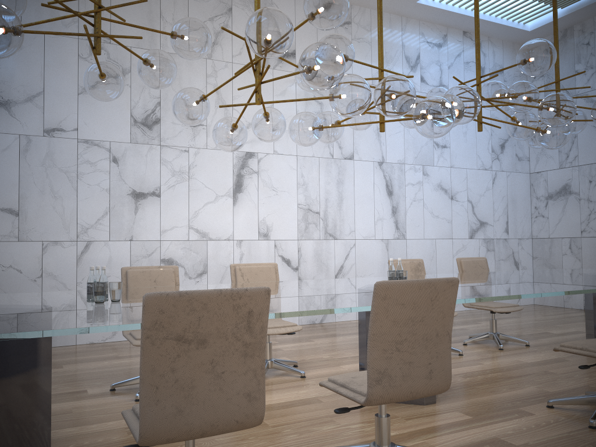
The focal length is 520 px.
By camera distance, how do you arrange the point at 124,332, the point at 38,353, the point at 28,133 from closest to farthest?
1. the point at 38,353
2. the point at 124,332
3. the point at 28,133

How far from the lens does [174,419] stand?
1.92 meters

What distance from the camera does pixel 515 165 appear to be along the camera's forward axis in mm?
9740

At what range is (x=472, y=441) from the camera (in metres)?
3.02

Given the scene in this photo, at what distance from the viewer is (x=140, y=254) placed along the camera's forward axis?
659cm

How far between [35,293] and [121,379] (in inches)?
49.2

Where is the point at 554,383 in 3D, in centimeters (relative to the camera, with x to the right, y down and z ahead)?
(211, 132, 423)

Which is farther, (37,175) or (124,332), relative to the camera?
(37,175)

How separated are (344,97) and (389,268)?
4.78ft

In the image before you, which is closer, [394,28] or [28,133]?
[28,133]

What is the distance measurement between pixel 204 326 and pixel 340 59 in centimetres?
184

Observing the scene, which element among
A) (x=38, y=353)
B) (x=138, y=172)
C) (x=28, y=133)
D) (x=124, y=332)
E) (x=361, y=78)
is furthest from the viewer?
(x=138, y=172)

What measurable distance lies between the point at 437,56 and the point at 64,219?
660cm

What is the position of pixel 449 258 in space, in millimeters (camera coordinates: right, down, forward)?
(2615, 607, 8901)

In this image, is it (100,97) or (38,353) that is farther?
(100,97)

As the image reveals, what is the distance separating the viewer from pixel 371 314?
2316 mm

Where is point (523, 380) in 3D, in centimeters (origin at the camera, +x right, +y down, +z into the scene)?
(189, 132, 434)

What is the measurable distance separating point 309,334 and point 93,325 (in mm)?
4813

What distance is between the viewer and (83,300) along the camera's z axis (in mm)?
3211

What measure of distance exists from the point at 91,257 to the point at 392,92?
14.8 feet

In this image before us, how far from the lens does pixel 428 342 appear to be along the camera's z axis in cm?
246

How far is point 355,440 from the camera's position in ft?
10.00

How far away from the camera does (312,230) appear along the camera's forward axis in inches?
304
